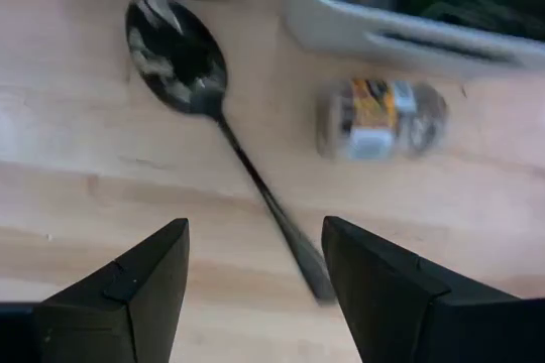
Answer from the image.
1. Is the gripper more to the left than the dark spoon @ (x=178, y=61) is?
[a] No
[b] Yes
a
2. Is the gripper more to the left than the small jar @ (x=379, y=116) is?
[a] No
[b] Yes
b
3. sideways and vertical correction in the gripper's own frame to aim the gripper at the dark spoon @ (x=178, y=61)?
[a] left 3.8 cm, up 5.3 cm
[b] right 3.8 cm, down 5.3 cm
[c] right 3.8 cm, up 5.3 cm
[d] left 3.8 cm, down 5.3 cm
a
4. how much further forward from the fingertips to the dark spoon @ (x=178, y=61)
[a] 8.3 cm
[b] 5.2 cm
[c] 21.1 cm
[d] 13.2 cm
a
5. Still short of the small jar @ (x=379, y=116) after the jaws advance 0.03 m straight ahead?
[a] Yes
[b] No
a
